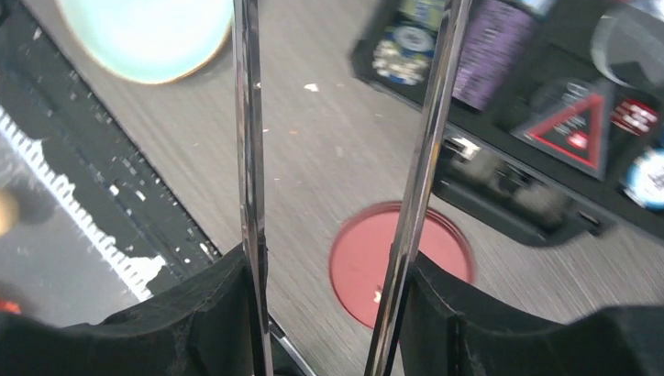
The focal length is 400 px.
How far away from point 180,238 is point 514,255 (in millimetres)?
351

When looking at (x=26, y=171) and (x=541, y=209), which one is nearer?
(x=541, y=209)

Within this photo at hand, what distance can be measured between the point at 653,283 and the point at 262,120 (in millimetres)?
391

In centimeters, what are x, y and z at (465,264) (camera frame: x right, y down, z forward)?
(12.6, 7.3, 37.2)

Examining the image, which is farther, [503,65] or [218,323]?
[503,65]

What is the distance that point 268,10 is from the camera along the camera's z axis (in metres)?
0.366

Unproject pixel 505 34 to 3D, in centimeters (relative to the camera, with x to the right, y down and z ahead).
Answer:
(11.8, -10.4, 26.9)

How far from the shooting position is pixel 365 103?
367 millimetres

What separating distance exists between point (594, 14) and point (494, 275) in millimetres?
232

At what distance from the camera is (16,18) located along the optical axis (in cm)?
42.2

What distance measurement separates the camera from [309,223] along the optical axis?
0.408m

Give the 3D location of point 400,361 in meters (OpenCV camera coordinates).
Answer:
(0.074, 0.188, 0.423)

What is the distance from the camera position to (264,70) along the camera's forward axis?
0.380 meters

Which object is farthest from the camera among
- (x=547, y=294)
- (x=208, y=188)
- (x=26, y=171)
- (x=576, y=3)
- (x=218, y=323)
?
(x=26, y=171)

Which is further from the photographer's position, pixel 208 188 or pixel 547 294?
pixel 208 188

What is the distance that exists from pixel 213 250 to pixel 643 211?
39.8 centimetres

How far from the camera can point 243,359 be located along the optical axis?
4.26 inches

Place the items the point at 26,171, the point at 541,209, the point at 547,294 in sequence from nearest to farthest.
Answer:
the point at 541,209
the point at 547,294
the point at 26,171

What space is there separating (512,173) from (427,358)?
0.254 metres

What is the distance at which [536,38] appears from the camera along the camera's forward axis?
0.276 metres

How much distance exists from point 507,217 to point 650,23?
16.7 cm

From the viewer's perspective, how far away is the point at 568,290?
36.7cm

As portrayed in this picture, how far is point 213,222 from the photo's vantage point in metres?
0.432
